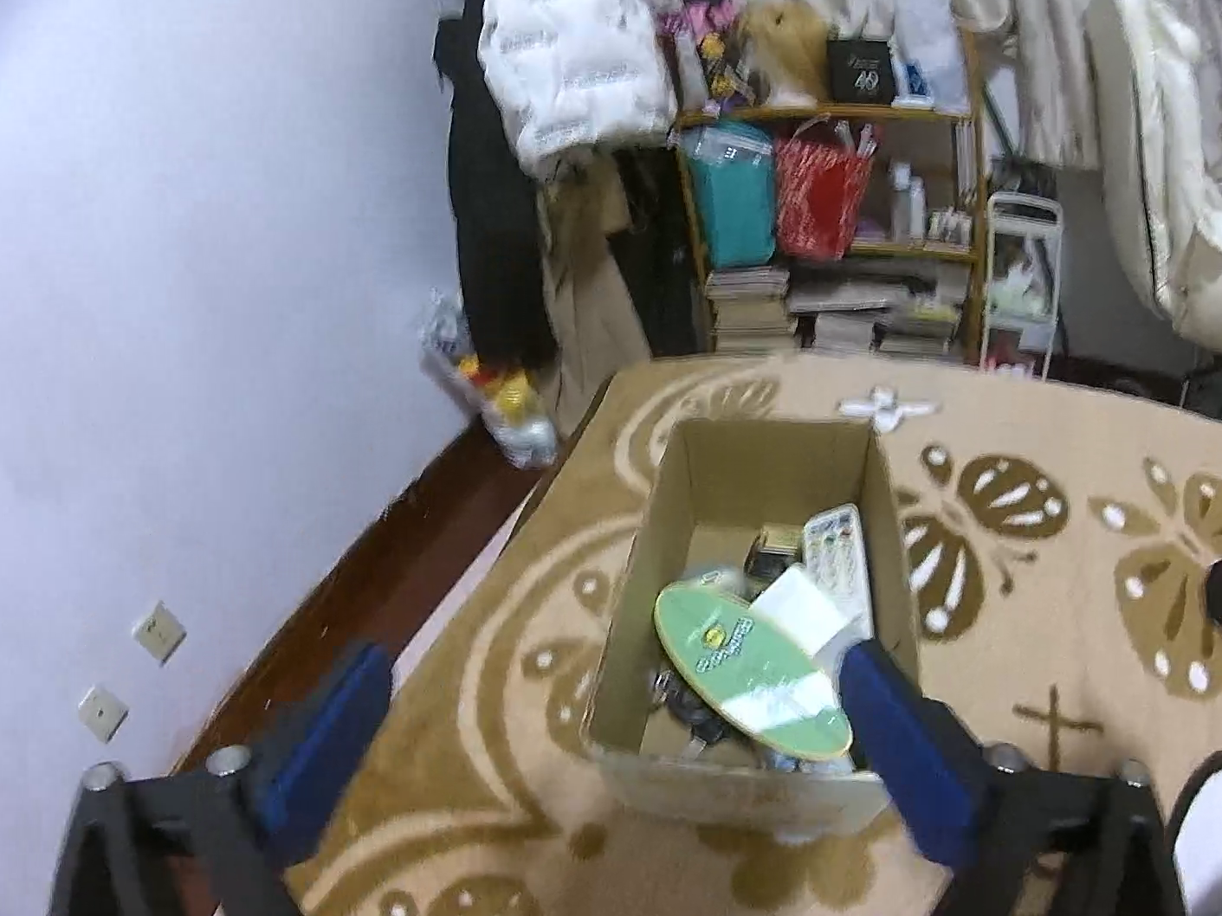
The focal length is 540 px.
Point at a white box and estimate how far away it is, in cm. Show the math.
Pixel: (802, 610)
Endpoints: (782, 632), (823, 590)
Size in pixels = √((823 - 782)² + (632 - 590)²) = 59 px
Real size ≈ 3.4 cm
Depth = focal length × real size / size in pixels = 540 × 3.4 / 59 = 31.1 cm
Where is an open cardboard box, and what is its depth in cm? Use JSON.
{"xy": [715, 480], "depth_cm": 40.5}
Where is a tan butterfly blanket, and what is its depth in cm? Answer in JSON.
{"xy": [1057, 619], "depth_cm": 29.1}
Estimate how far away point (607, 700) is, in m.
0.242
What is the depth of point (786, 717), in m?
0.246
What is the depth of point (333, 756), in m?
0.073
